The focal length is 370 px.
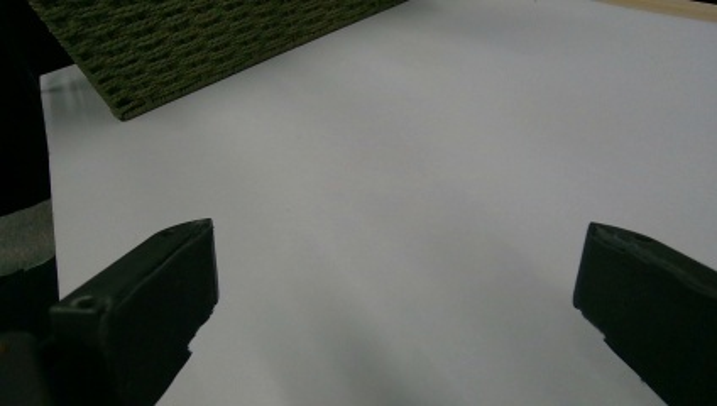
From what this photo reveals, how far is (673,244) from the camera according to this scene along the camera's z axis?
0.558 feet

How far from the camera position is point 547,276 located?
0.169 meters

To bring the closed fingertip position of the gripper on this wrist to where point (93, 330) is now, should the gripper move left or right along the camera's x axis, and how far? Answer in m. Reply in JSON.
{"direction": "left", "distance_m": 0.048}

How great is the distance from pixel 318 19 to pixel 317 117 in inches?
6.23

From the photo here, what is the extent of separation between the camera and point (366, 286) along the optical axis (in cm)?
18.0

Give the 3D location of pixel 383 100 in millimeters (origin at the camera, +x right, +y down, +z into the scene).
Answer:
(20, -82, 295)

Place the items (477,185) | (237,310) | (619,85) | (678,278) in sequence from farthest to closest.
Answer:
(619,85)
(477,185)
(237,310)
(678,278)

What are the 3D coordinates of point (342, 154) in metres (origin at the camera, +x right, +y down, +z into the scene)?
(-0.011, -0.033, 0.256)

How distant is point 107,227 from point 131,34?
17.1 centimetres

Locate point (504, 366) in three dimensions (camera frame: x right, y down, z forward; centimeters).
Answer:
(5.8, 6.5, 14.5)

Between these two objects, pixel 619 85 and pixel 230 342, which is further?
pixel 619 85

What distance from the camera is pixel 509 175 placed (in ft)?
0.713

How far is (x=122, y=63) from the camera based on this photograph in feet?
1.017

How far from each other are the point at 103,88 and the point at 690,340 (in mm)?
391

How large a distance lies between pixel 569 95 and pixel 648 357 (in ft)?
0.784

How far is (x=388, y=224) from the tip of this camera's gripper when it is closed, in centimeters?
9.4

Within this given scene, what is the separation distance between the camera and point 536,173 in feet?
0.705

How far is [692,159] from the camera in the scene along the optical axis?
20.4cm

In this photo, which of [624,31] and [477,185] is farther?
[624,31]

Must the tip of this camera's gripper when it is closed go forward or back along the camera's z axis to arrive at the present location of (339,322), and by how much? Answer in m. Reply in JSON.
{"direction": "forward", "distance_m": 0.057}

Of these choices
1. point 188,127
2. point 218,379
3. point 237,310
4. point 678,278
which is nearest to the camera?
point 678,278

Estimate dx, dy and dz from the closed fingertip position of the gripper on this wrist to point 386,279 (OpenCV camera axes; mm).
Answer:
(5, 31, 69)

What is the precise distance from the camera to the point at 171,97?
13.63 inches

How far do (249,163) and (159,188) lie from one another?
0.066m

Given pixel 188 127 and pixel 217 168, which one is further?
pixel 188 127

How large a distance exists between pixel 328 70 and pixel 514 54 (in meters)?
0.166

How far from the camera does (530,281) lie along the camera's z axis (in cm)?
16.8
